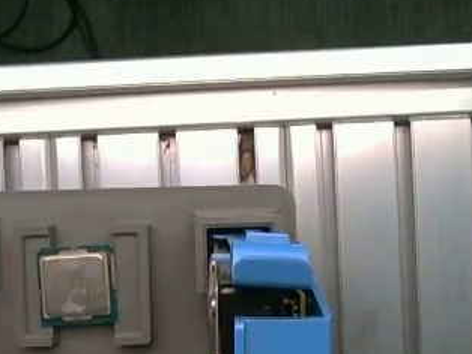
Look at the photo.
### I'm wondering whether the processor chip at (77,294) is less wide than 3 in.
yep

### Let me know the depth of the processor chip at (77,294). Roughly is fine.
11 in

